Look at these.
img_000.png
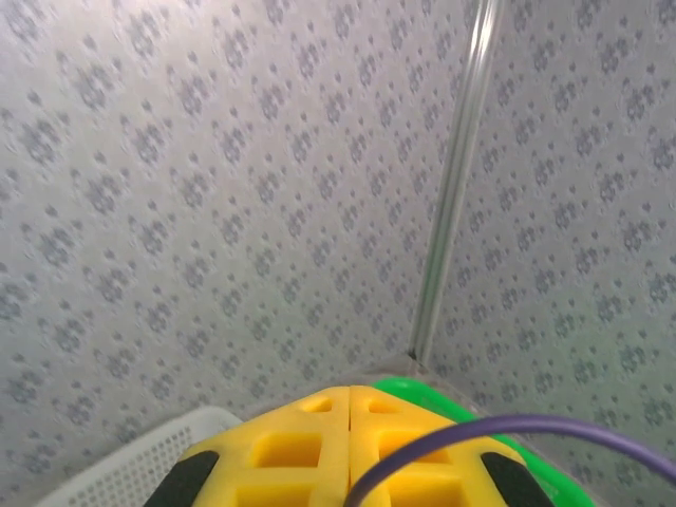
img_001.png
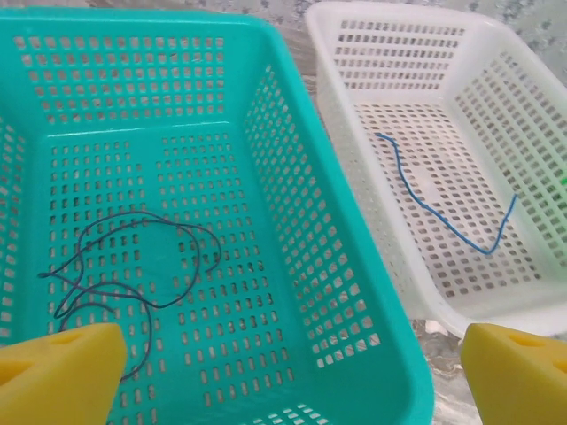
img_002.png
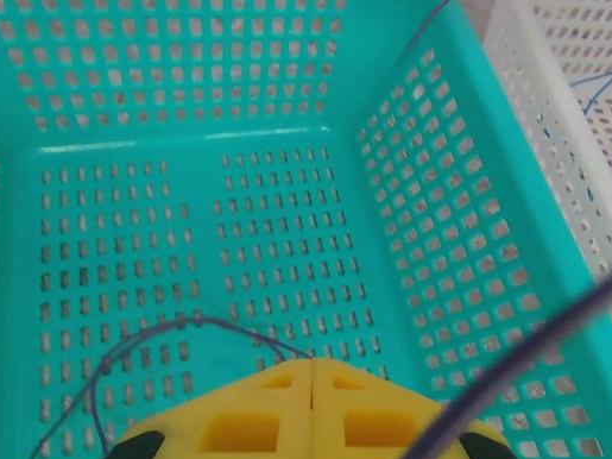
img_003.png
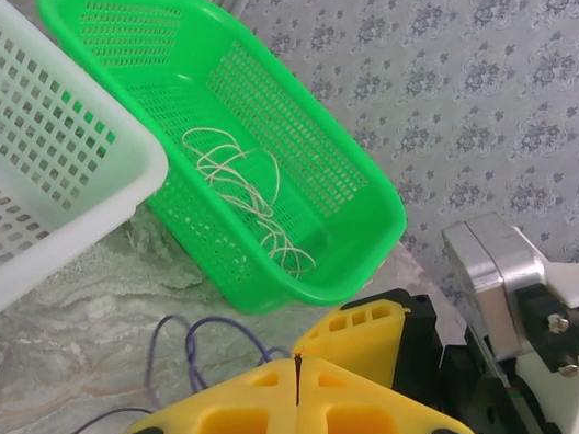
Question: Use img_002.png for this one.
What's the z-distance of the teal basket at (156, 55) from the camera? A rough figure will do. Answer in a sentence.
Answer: The camera is 233 millimeters from the teal basket at (156, 55).

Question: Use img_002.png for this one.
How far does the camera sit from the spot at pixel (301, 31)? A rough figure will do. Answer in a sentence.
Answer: It's roughly 243 millimeters from the lens.

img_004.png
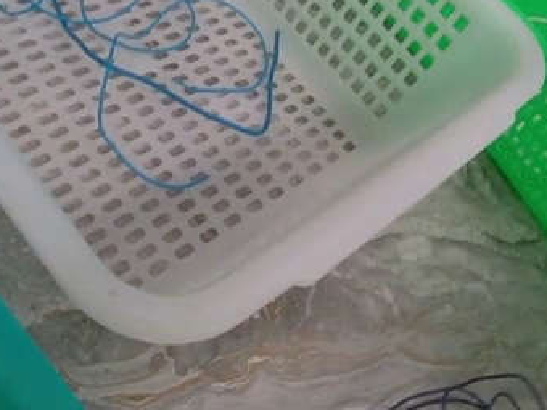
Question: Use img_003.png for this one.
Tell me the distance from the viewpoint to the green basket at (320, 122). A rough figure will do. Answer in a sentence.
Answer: It's roughly 521 millimeters from the lens.

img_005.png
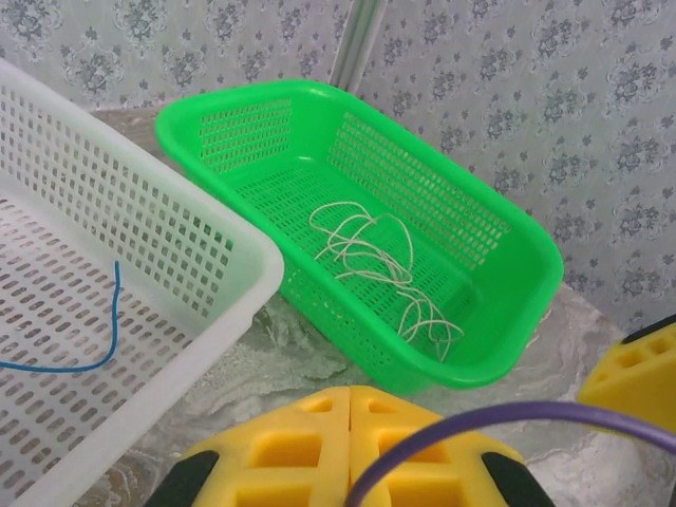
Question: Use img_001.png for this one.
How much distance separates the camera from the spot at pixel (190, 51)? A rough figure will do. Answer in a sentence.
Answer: It's about 316 millimeters away.

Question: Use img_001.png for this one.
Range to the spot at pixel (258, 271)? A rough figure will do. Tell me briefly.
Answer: Roughly 300 millimeters from the viewpoint.

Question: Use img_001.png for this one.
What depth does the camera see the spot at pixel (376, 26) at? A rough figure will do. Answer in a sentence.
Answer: Its depth is about 384 millimeters.

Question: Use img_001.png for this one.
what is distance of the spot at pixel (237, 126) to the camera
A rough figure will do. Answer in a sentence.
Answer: That's 371 millimeters.

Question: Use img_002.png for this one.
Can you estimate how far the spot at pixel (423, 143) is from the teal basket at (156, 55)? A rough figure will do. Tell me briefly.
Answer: Approximately 143 millimeters.

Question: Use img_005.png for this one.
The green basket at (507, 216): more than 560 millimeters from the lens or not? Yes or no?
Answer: No

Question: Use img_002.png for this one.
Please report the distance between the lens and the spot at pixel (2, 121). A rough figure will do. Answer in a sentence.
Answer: I'd estimate 232 millimeters.

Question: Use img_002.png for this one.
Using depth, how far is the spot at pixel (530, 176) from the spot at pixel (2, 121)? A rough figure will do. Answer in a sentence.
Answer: They're about 251 millimeters apart.

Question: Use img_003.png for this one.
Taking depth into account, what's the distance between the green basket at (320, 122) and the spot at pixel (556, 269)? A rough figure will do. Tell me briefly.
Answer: Close to 412 millimeters.

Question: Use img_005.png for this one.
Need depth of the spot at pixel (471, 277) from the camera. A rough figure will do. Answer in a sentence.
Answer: It's roughly 484 millimeters from the lens.

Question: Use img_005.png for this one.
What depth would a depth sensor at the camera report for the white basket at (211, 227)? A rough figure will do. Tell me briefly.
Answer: Close to 299 millimeters.

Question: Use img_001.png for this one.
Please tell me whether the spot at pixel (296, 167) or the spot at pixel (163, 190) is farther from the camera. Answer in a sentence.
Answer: It's the spot at pixel (163, 190).

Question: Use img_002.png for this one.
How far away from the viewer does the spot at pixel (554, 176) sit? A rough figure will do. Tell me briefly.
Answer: Close to 219 millimeters.

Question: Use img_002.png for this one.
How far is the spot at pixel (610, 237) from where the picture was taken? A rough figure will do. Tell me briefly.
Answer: Depth: 190 millimeters.

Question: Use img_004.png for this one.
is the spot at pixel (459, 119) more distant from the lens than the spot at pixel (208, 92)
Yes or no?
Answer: No

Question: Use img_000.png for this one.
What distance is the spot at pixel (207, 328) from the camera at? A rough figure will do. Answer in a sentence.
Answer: The depth is 687 millimeters.

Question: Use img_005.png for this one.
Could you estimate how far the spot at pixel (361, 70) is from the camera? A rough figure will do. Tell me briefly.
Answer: 767 millimeters, roughly.

